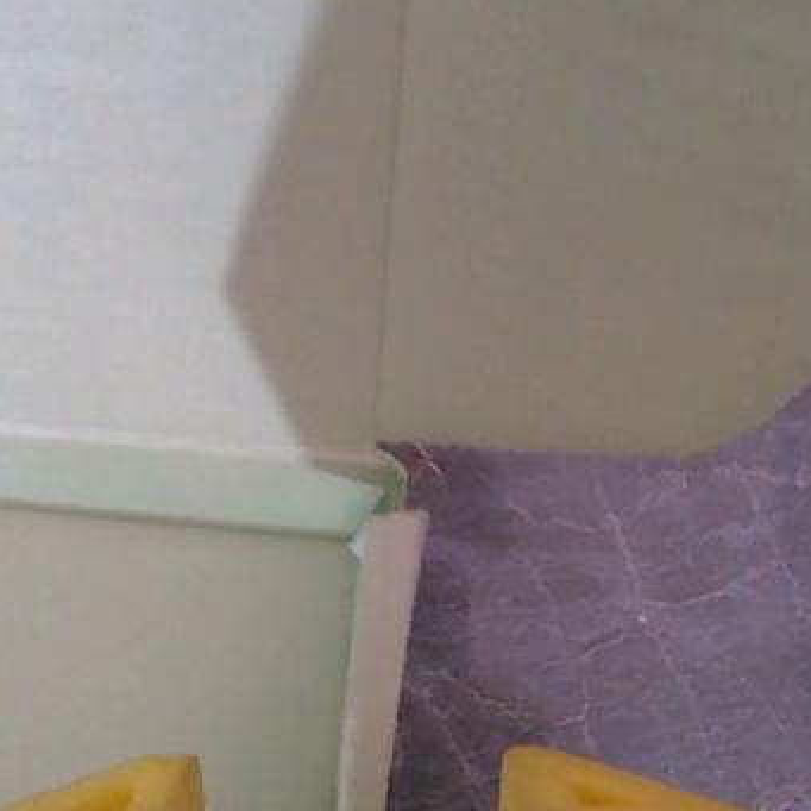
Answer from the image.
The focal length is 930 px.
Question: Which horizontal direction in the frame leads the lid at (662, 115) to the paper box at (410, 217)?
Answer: Left.

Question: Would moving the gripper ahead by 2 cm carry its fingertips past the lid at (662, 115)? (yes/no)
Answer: No.

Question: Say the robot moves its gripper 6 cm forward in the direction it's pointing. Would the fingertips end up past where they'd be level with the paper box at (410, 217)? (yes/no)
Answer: Yes.

